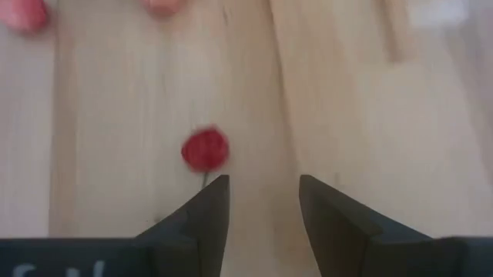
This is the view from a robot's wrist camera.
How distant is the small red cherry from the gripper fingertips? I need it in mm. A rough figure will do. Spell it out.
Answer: forty millimetres
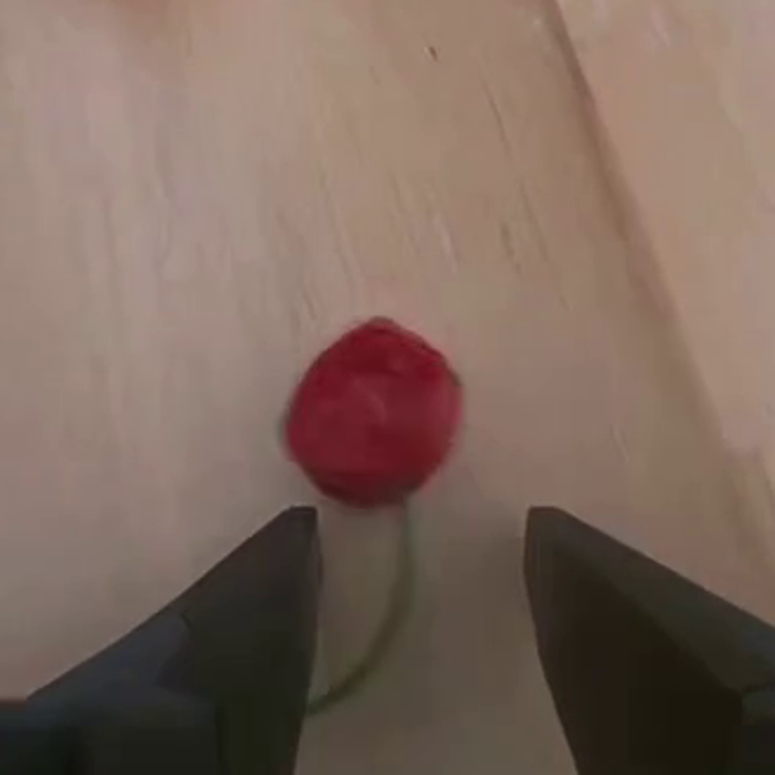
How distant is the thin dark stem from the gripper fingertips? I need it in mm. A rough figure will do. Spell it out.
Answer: thirteen millimetres
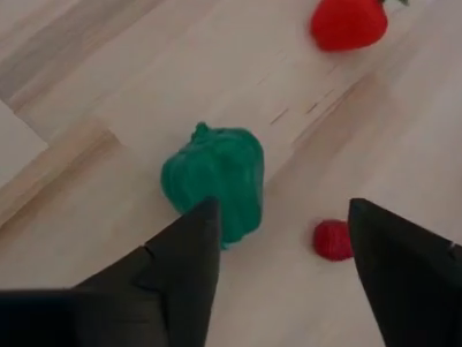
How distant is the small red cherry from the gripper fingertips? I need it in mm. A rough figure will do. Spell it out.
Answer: one hundred eight millimetres
